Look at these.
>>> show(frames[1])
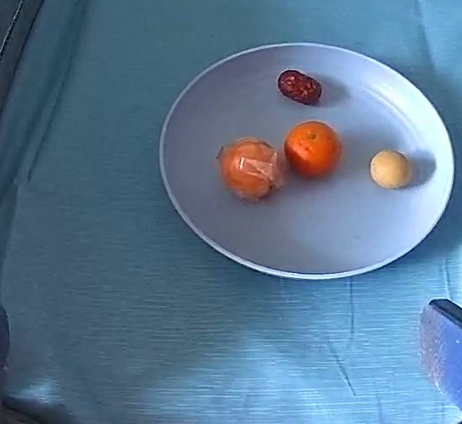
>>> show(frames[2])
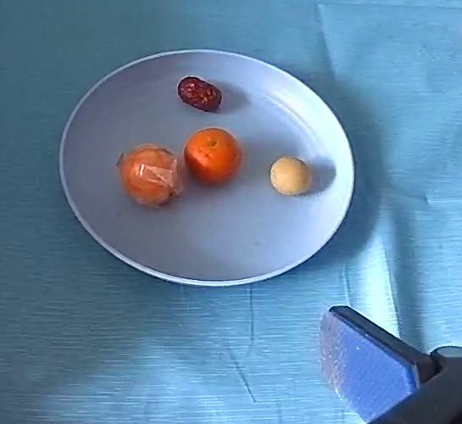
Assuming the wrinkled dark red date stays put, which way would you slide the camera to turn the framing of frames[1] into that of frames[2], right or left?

right

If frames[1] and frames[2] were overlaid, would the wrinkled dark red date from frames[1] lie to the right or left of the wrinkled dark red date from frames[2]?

right

